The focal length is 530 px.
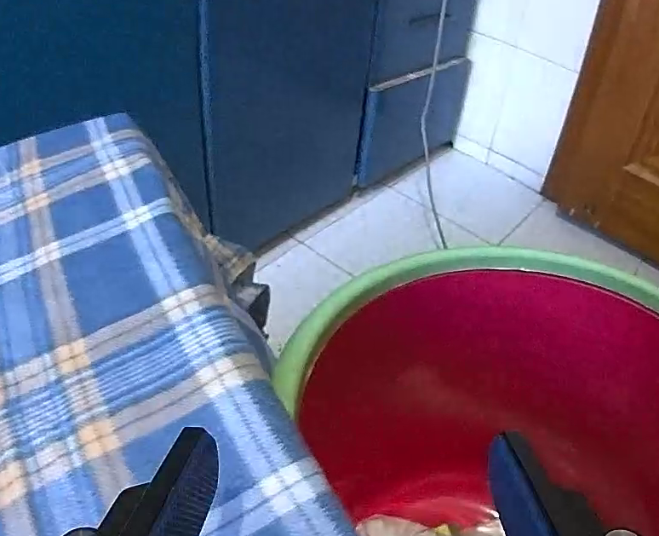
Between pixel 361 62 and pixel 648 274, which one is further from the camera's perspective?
pixel 648 274

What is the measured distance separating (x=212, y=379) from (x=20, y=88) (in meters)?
0.51

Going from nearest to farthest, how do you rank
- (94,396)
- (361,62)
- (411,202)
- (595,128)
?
(94,396), (361,62), (595,128), (411,202)

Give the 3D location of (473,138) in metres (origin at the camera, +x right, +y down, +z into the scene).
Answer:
(0.387, -0.355, 1.359)

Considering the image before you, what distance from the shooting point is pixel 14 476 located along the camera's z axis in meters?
0.14

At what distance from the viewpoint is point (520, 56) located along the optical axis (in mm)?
1146

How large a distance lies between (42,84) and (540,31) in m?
1.05

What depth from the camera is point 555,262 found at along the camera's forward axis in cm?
28.4

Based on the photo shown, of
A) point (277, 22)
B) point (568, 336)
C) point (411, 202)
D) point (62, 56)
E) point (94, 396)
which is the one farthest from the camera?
point (411, 202)

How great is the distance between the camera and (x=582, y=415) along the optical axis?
1.022ft

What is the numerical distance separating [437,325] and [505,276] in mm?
49

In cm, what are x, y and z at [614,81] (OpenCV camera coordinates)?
(59.2, -40.4, 94.2)

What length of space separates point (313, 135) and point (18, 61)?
581 mm

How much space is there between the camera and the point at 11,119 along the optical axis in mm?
506

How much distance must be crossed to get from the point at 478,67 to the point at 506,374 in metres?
1.11

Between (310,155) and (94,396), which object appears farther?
(310,155)

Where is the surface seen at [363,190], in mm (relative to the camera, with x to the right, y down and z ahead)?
(80, -183, 1230)

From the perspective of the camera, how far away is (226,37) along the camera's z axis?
2.249 feet

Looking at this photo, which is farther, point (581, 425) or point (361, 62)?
point (361, 62)

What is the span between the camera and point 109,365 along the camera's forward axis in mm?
181

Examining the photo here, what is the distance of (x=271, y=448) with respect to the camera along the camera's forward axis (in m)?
0.16

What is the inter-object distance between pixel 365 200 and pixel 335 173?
0.478 feet

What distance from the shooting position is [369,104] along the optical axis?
103.1cm
